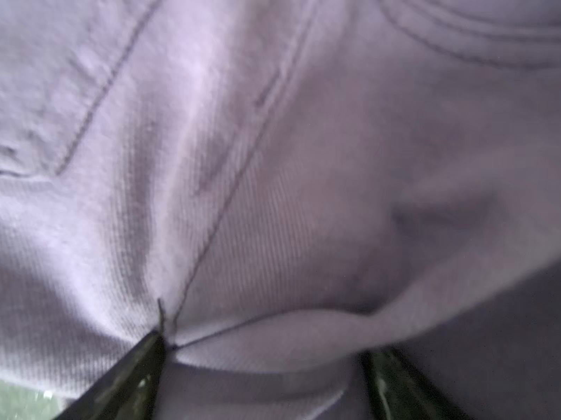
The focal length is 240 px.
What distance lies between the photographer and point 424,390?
0.227 feet

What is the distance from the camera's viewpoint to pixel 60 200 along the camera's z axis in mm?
75

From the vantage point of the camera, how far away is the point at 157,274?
0.089 meters

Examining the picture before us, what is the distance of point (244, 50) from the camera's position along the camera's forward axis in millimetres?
70

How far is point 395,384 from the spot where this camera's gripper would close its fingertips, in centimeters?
4.6

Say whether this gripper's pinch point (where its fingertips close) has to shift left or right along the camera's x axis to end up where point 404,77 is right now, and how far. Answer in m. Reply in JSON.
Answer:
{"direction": "right", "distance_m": 0.049}

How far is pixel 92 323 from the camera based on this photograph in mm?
91

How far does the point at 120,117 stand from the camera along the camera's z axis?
0.071m

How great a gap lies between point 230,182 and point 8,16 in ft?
0.281

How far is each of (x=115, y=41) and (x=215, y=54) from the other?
32 mm

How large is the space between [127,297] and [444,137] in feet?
0.429

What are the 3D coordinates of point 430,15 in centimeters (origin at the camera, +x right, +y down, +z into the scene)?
(4.9, -5.9, 8.0)

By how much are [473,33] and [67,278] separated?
16.6 cm

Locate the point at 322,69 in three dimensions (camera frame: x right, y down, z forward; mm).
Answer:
(14, -44, 80)

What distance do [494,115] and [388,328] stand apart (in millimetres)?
79

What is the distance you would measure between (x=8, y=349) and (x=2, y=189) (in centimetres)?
5.9

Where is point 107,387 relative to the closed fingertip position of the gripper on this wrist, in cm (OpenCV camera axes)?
(-4.5, -0.3, -3.0)

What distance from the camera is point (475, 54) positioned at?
8.4cm

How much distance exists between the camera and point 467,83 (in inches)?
3.40

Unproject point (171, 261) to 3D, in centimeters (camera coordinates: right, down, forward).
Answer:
(-4.2, 1.8, 8.7)

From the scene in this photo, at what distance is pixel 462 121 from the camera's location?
0.290ft
